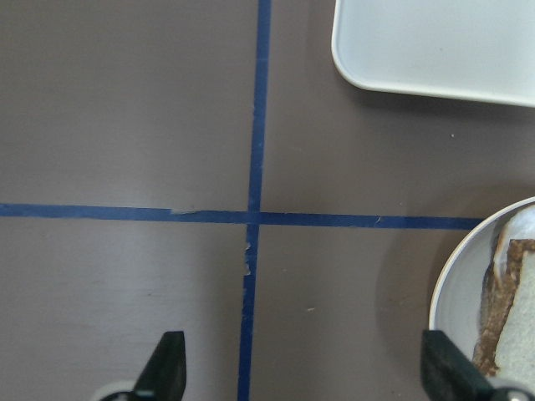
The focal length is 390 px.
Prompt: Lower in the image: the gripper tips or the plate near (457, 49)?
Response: the gripper tips

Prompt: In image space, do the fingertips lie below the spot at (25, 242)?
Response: yes

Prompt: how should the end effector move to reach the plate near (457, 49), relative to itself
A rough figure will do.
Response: 5 in to the right, 6 in up, 6 in forward

